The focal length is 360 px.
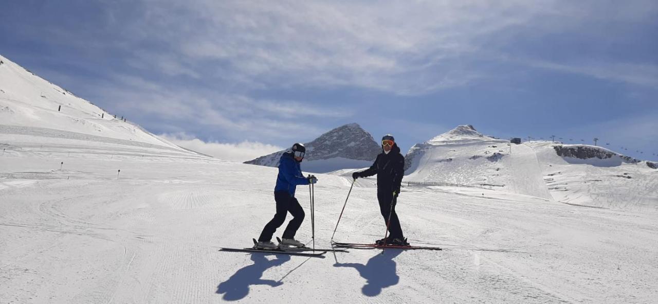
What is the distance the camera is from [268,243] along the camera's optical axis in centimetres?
618

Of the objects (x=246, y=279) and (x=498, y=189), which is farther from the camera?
(x=498, y=189)

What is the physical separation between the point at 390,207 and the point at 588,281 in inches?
126

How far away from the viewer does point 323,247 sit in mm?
6523

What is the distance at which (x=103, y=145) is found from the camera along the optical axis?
144 ft

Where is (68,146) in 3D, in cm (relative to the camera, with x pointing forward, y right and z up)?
(3850, -2817, 61)

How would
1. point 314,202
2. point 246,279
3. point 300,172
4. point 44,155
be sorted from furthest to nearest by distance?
point 44,155 → point 314,202 → point 300,172 → point 246,279

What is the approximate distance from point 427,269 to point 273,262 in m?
2.27

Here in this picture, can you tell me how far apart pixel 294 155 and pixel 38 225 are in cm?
537

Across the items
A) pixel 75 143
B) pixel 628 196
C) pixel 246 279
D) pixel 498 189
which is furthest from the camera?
pixel 498 189

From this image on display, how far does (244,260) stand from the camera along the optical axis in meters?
5.46

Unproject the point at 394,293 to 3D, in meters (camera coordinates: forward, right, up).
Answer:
(4.07, 0.74, -1.62)

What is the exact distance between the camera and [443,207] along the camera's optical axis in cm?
1387

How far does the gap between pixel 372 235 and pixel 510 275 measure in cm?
345

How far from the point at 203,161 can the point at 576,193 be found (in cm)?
5675

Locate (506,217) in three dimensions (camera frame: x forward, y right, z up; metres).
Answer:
(11.28, 5.60, -2.08)

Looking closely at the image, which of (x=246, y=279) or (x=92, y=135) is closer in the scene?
(x=246, y=279)

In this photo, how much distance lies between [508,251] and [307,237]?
374cm

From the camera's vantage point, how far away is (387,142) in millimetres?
7230

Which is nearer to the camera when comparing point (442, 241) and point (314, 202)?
point (442, 241)

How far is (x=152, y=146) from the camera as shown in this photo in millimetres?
53500

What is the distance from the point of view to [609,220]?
11148mm

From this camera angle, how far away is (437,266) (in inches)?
203
